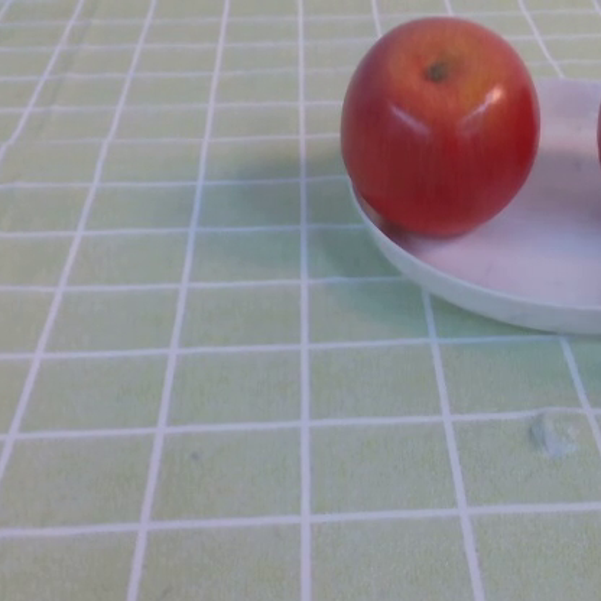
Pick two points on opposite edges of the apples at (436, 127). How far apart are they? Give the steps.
Actual span ≈ 7.7 cm
Edge pixels: (341, 127), (539, 127)
Span in pixels = 539 − 341 = 198 px
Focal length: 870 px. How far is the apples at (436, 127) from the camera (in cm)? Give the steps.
Distance = focal length × actual span ÷ span in pixels = 870 × 7.7 ÷ 198 = 33.8 cm
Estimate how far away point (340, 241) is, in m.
0.37
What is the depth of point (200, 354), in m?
0.32
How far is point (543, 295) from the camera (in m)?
0.34
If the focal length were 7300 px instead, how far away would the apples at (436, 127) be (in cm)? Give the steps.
Distance = focal length × actual span ÷ span in pixels = 7300 × 7.7 ÷ 198 = 283.9 cm
